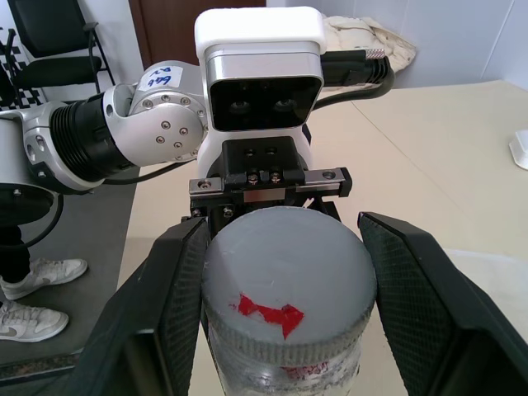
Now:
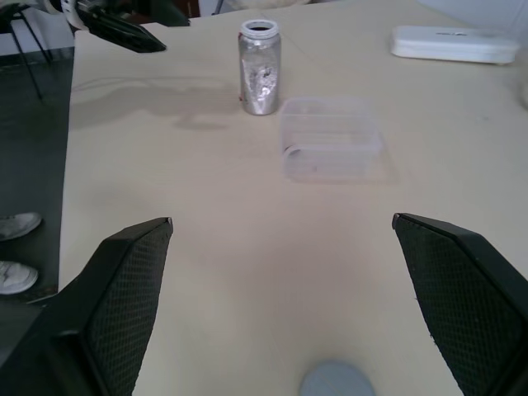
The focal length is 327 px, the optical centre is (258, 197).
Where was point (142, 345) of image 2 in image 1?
on the gripper
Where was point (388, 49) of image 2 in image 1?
[511, 159]
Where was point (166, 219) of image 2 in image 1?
on the gripper
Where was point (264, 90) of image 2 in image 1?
hidden
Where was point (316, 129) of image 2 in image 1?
hidden
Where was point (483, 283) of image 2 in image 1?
on the gripper
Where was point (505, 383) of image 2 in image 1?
on the gripper
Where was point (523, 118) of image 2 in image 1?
out of view
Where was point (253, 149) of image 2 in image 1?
hidden
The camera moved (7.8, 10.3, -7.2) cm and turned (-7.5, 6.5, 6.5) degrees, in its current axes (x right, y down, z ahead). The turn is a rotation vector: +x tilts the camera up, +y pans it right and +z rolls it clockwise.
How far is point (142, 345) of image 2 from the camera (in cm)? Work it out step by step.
In image 1: it moves with the camera, so can't triangulate
Estimated depth ≈ 7.6 cm
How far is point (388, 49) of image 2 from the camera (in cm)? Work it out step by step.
In image 1: (511, 159)
Lens distortion: small
With the camera's turn undone = (511, 159) rotated by (7.5, -6.5, -6.5) degrees = (455, 94)
Disparity in x = 455 − 388 = 67 px
Pixels from centre = 455 − 258 = 197 px
Depth = (focal length × move right − pixels from centre × move ahead) ÷ disparity = (327 × 7.8 − 197 × (-7.2)) ÷ 67 = (2550.6 − (-1418.4)) ÷ 67 = 3969 ÷ 67 = 59.2 cm
